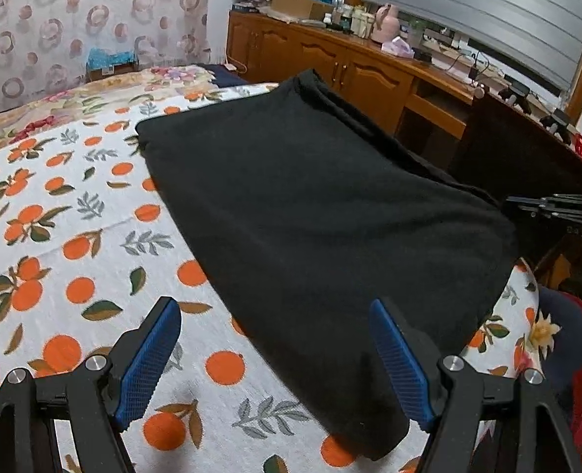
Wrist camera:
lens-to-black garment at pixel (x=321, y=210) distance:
22.3 centimeters
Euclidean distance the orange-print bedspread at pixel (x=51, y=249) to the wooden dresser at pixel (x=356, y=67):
139.0 centimeters
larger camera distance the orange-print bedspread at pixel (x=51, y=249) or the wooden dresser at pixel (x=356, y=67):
The wooden dresser
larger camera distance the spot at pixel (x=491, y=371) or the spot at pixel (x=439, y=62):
The spot at pixel (x=439, y=62)
